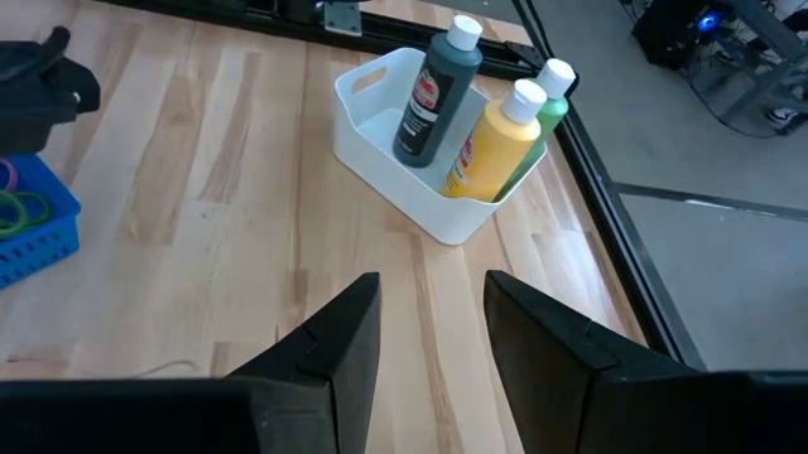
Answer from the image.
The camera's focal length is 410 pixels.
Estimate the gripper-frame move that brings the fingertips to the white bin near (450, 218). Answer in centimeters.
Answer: right 3 cm, then down 7 cm, then forward 26 cm
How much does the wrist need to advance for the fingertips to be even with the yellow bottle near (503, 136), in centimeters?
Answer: 22 cm
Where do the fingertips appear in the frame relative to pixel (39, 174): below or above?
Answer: below
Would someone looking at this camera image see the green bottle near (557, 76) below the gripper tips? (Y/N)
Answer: N
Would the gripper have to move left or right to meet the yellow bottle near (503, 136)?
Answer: right
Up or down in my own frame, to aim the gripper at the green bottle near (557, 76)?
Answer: up
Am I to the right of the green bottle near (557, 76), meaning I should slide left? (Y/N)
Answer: N
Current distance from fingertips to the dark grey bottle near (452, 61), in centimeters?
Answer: 30 cm
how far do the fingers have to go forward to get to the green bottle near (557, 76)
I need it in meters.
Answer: 0.27 m
